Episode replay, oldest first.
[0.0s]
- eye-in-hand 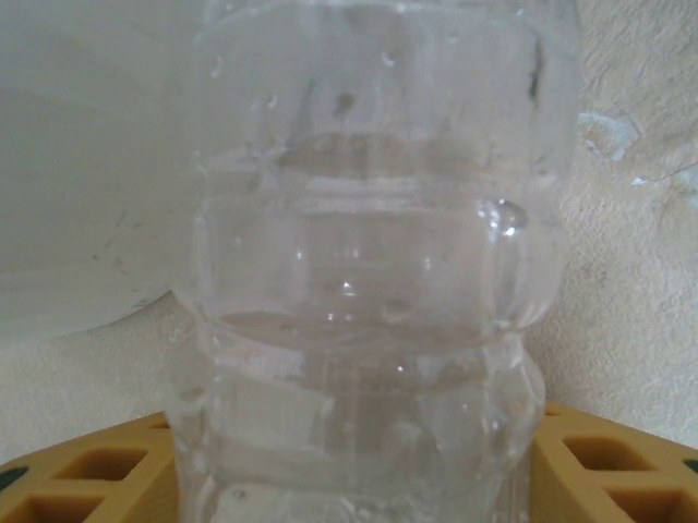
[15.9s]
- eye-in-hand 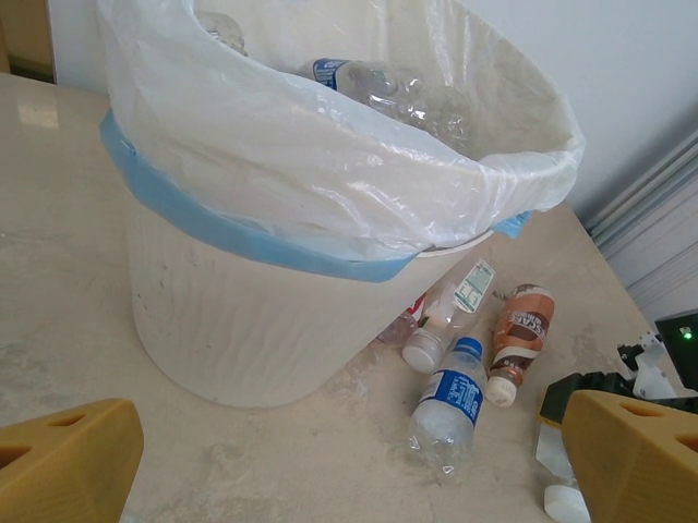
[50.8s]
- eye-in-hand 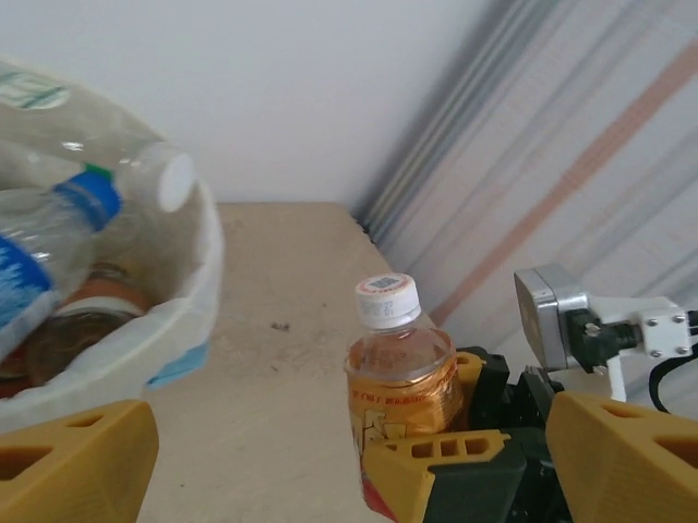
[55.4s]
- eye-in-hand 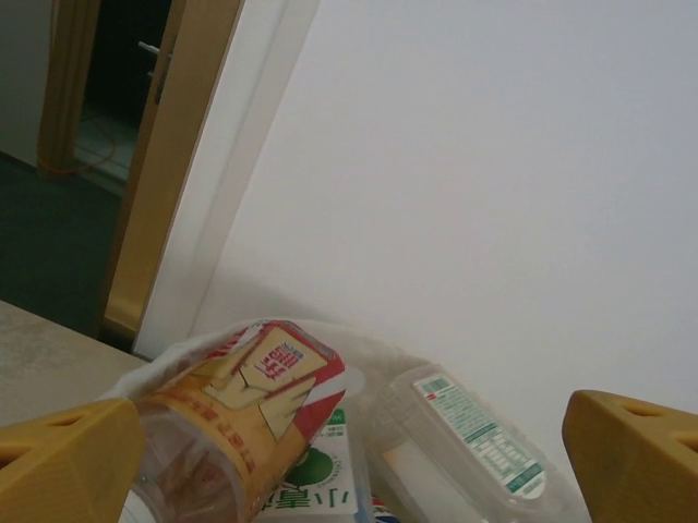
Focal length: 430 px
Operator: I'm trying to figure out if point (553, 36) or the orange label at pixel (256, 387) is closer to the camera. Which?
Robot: the orange label at pixel (256, 387)
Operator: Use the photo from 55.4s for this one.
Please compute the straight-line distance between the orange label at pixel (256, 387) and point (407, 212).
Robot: 31.4 centimeters
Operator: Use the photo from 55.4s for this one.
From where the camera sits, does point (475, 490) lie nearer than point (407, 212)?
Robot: yes
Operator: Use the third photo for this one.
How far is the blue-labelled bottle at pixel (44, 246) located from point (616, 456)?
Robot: 22.1 centimeters
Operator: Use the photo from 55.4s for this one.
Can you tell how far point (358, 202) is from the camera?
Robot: 45.0 centimeters
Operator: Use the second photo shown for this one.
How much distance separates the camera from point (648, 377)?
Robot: 42.8 centimeters
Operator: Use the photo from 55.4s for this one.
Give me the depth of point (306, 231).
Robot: 47.2 centimeters
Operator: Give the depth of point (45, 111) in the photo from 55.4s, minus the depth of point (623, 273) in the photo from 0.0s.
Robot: 177.0 centimeters
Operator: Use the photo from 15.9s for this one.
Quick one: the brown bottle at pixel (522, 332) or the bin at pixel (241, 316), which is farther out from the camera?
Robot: the brown bottle
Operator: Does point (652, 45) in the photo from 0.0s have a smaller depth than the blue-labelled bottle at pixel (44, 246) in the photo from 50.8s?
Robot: yes
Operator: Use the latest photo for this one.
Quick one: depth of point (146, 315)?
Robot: 54.5 centimeters
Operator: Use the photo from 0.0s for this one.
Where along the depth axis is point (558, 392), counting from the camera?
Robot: 9.3 centimeters
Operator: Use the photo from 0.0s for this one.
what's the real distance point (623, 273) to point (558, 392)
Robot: 2.9 centimeters
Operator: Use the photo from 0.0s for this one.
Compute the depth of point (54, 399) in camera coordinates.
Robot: 15.3 centimeters
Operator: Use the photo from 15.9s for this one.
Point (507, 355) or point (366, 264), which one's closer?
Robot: point (366, 264)
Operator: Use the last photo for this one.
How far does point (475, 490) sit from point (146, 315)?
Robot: 46.7 centimeters
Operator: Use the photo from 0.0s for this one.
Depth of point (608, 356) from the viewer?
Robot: 8.9 centimeters
